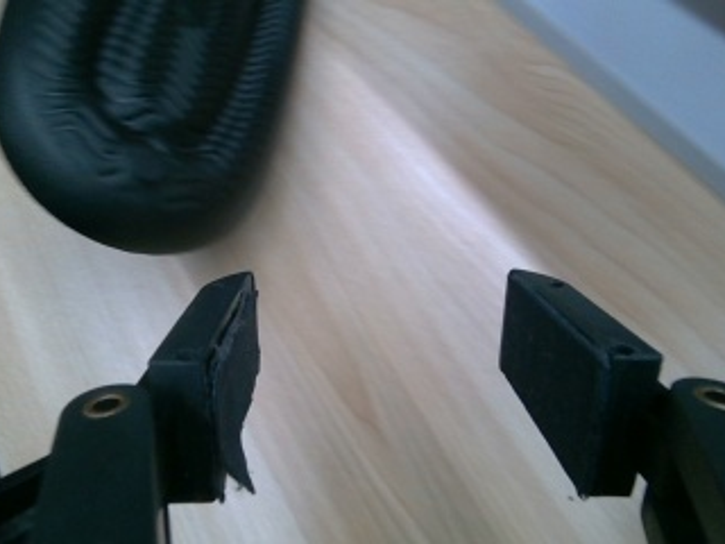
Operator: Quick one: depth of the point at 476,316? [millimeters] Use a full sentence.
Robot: From the viewpoint of this photo, the point at 476,316 is 191 millimeters away.
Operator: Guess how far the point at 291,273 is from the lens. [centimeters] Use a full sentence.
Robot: The camera is separated from the point at 291,273 by 19.8 centimeters.
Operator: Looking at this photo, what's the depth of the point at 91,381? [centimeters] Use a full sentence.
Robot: Along the camera's viewing axis, the point at 91,381 is 18.1 centimeters out.
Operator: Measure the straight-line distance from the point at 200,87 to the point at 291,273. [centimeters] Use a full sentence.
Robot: The real-world distance between the point at 200,87 and the point at 291,273 is approximately 7.9 centimeters.
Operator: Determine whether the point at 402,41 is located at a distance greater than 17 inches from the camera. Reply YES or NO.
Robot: NO.
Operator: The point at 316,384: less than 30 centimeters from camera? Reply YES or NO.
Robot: YES.
